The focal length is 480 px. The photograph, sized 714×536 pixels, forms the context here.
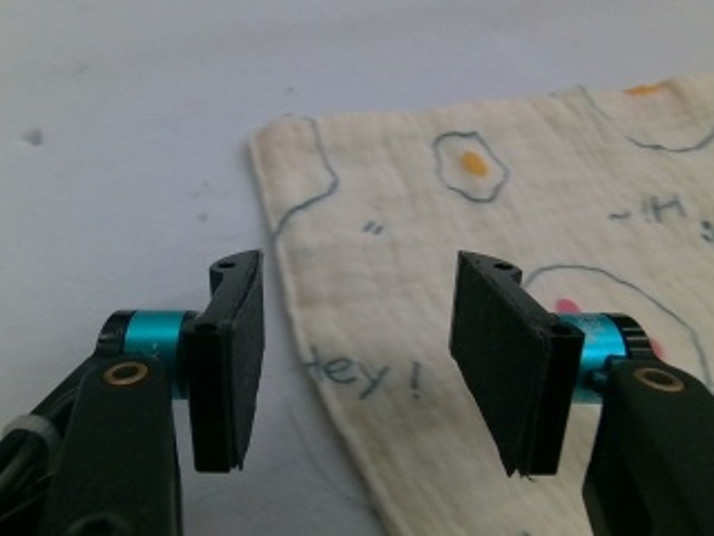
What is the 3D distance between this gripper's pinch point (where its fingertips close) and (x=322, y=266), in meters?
0.028

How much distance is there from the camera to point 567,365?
74 mm

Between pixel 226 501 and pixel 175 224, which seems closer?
pixel 226 501

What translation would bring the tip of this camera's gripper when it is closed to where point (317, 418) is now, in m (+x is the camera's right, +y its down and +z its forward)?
(-0.009, 0.030, 0.004)

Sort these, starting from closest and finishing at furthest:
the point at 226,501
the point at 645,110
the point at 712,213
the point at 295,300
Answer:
1. the point at 226,501
2. the point at 295,300
3. the point at 712,213
4. the point at 645,110

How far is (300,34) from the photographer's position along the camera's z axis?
0.628ft

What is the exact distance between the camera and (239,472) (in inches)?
4.21

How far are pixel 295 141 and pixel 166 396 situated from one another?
116 millimetres

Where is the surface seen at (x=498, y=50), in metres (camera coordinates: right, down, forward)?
(0.060, -0.093, 0.212)

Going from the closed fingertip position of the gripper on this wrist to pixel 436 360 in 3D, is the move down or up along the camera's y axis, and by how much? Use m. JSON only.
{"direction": "down", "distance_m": 0.019}

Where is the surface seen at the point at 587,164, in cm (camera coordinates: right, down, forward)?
(8.5, -3.8, 18.6)

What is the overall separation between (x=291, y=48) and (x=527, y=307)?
149 mm

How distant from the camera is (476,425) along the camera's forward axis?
125mm

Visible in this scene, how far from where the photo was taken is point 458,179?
0.168m

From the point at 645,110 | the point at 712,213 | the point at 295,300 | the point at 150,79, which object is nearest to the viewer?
the point at 295,300

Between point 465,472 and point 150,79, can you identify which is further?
point 150,79

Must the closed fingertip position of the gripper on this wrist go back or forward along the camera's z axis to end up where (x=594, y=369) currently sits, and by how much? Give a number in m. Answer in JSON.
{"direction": "back", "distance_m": 0.034}

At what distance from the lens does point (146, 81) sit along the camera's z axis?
0.528 feet

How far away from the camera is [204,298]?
126mm

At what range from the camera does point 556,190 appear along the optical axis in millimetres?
175

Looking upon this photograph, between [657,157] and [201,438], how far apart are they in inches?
7.83

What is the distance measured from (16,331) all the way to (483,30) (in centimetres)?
21.3

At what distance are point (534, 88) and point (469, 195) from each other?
0.071 m

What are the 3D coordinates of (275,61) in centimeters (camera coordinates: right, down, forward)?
(-3.1, -7.8, 18.0)

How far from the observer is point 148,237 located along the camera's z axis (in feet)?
0.430

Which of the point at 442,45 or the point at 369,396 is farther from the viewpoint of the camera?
the point at 442,45

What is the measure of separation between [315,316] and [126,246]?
2.20 inches
